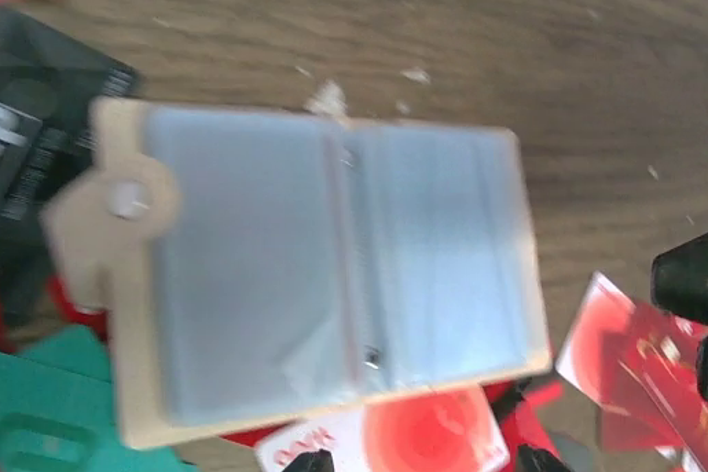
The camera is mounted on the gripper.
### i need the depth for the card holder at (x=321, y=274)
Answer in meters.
The camera sees the card holder at (x=321, y=274) at a depth of 0.175 meters.

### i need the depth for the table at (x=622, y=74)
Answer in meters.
The camera sees the table at (x=622, y=74) at a depth of 0.279 meters.

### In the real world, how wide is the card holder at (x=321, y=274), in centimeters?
The card holder at (x=321, y=274) is approximately 9.9 centimeters in width.

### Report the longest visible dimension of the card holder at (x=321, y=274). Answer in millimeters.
In the real world, the longest dimension of the card holder at (x=321, y=274) is about 169 millimeters.

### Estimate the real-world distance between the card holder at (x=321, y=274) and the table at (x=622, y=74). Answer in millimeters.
From the card holder at (x=321, y=274) to the table at (x=622, y=74) it is 202 millimeters.

